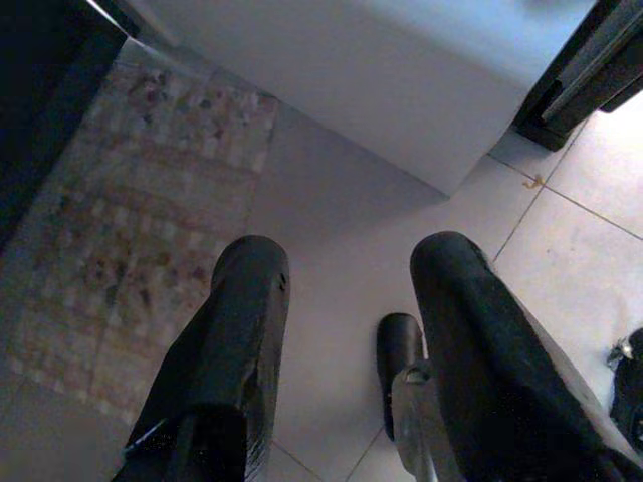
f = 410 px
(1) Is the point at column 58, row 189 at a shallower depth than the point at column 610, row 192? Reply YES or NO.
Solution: NO.
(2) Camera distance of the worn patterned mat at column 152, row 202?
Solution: 723 millimeters.
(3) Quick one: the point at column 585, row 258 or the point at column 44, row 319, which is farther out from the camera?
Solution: The point at column 44, row 319.
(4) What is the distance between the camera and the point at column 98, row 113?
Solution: 765 millimeters.
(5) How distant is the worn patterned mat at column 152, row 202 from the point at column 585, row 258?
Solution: 702 millimeters.
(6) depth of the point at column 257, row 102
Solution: 696 millimeters.
